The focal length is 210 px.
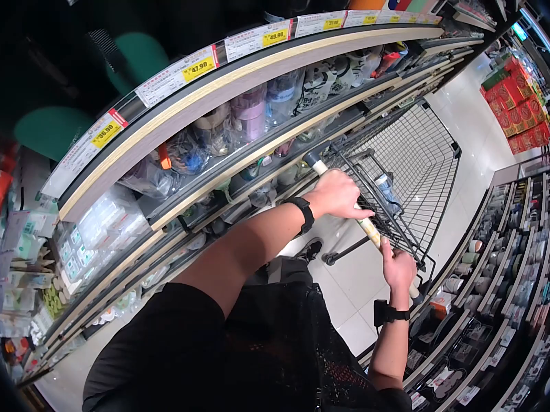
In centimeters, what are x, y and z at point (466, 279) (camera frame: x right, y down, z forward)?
(147.5, 57.5, 106.5)

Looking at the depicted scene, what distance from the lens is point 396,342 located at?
341 mm

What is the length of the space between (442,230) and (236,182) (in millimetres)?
1730

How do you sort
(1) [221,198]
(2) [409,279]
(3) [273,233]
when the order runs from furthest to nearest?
(1) [221,198] → (2) [409,279] → (3) [273,233]

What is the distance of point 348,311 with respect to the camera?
4.659 feet

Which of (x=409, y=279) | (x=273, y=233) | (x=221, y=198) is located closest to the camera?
(x=273, y=233)

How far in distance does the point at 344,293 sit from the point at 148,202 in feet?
4.59

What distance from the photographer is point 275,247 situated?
340 millimetres

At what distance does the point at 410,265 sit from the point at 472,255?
1585 millimetres

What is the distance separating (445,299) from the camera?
3.647ft

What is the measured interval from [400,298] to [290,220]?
318mm

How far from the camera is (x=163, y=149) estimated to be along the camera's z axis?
1.017 ft

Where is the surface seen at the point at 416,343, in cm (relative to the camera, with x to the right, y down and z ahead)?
(105.6, 104.9, 108.7)

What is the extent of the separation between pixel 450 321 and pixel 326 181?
4.670ft

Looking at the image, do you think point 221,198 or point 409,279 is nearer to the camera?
point 409,279

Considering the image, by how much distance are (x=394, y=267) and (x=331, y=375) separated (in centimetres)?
30.8

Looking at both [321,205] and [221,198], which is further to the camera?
[221,198]

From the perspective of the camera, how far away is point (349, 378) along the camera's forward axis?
0.690ft

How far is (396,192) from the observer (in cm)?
99.5

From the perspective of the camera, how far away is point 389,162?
1017 mm

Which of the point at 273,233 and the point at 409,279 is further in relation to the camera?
the point at 409,279

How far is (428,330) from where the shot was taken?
1106 mm

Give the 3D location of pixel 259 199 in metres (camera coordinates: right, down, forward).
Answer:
(-0.076, -0.031, 1.068)
